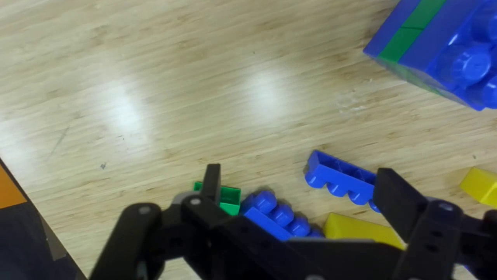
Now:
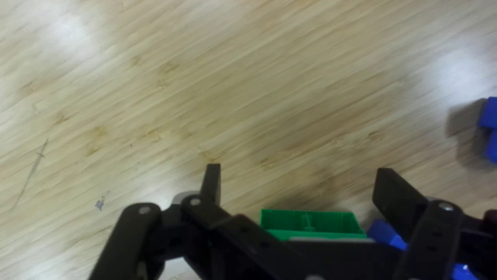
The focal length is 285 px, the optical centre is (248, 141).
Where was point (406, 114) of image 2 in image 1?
[277, 149]
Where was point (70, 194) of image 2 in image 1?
[84, 158]
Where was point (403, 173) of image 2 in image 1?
[269, 175]
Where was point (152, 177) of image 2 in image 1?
[135, 157]
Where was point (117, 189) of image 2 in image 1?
[113, 160]
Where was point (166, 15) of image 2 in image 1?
[150, 69]
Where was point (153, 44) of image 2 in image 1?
[140, 85]
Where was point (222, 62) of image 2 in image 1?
[182, 104]
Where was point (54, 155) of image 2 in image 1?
[73, 135]
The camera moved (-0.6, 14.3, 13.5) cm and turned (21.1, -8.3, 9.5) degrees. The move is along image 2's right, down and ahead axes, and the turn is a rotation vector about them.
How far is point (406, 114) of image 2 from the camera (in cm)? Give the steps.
Match in image 1: (277, 149)
Lens distortion: small
Without the rotation = (277, 149) rotated by (-21.1, 8.3, -9.5) degrees = (335, 252)
Parallax in y = 252 − 114 = 138 px
Pixels from centre = 252 − 141 = 111 px
Depth = (focal length × move down − pixels from centre × move ahead) / parallax = (285 × 14.3 − 111 × 13.5) / 138 = (4075.5 − 1498.5) / 138 = 2577 / 138 = 18.7 cm
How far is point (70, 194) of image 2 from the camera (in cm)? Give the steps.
Match in image 1: (84, 158)
Lens distortion: small
Without the rotation = (84, 158) rotated by (-21.1, 8.3, -9.5) degrees = (135, 291)
Parallax in y = 291 − 194 = 97 px
Pixels from centre = 291 − 141 = 150 px
Depth = (focal length × move down − pixels from centre × move ahead) / parallax = (285 × 14.3 − 150 × 13.5) / 97 = (4075.5 − 2025) / 97 = 2050.5 / 97 = 21.1 cm
